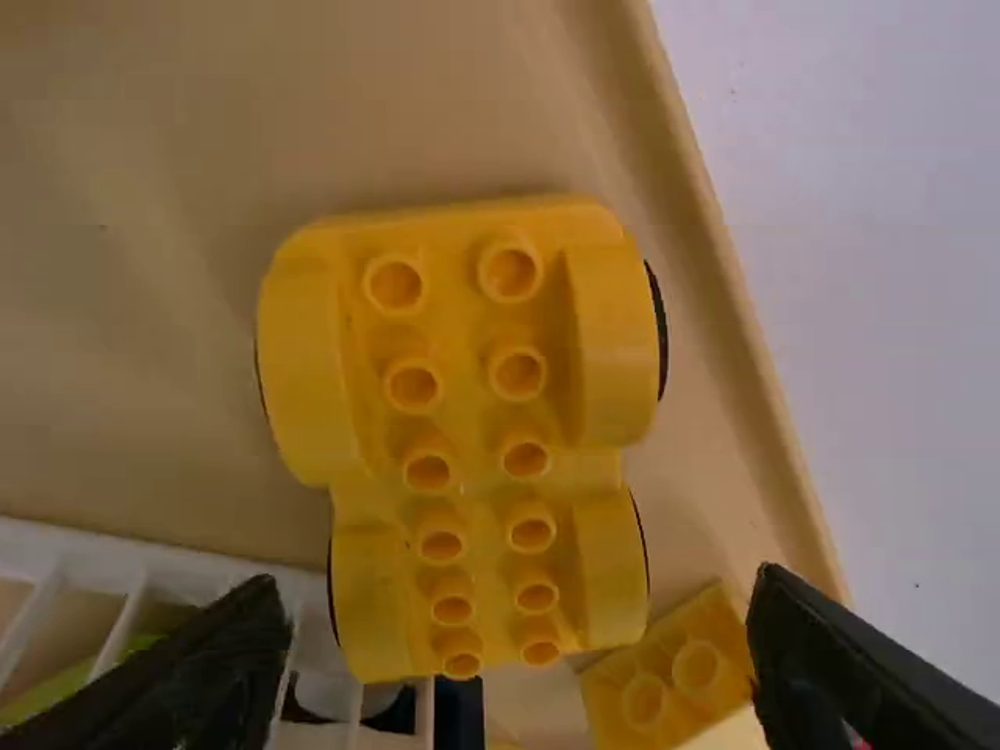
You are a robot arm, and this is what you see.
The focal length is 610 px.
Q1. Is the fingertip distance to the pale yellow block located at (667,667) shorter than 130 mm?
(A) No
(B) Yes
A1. B

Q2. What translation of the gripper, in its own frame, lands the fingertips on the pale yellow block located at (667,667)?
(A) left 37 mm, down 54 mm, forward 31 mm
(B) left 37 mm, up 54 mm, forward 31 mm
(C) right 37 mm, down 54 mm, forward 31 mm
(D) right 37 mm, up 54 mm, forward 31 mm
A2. C

